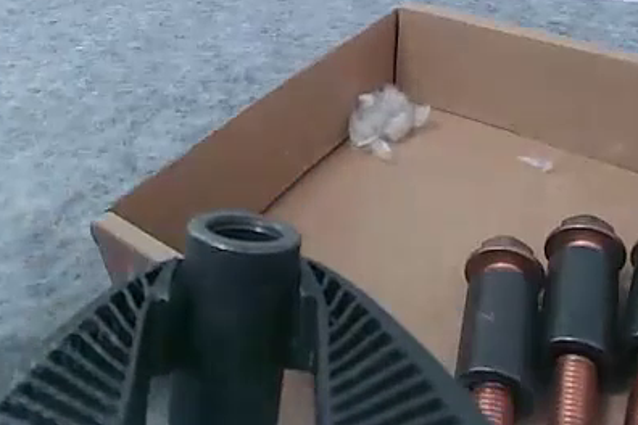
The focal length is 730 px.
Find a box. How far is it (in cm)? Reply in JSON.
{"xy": [392, 213], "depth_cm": 26.5}
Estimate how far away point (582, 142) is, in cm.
26.8
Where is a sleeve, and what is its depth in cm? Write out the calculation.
Pixel: (236, 340)
Opposite edges: (174, 328), (296, 336)
Size in pixels = √((296 − 174)² + (336 − 328)²) = 122 px
Real size ≈ 2.1 cm
Distance from the camera = focal length × real size / size in pixels = 730 × 2.1 / 122 = 12.6 cm
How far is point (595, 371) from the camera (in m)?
0.19
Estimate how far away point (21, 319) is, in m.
0.24
